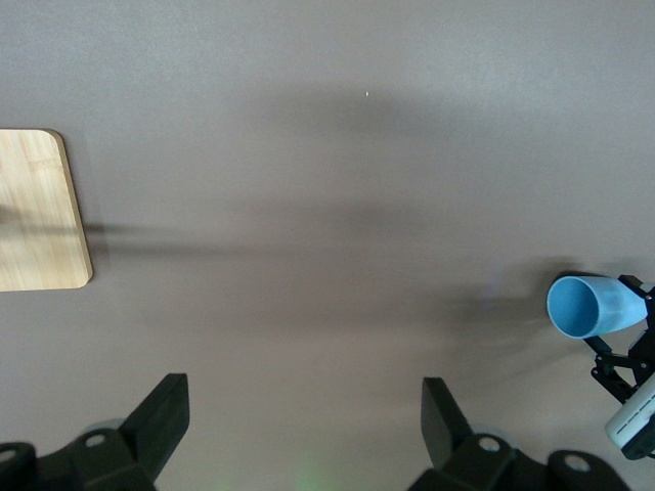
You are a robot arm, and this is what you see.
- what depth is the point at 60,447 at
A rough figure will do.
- It's 0.50 metres away.
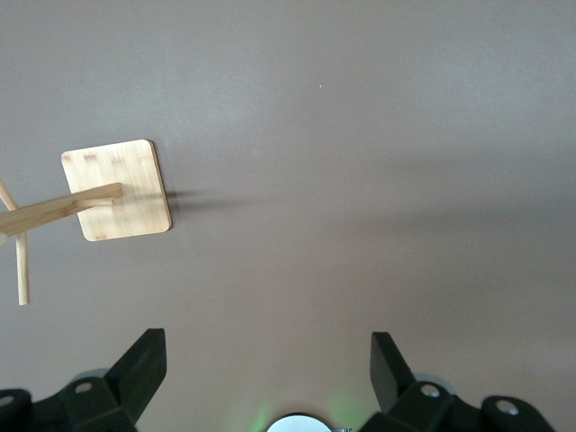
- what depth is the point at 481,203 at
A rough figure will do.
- It's 0.58 metres away.
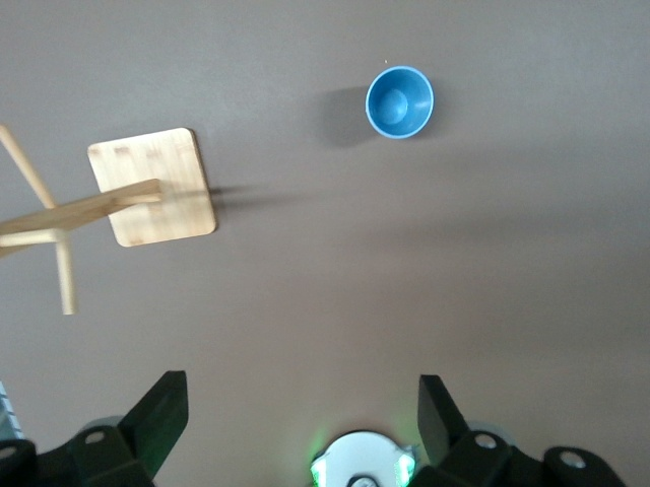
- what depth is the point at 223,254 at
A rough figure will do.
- It's 0.63 metres away.
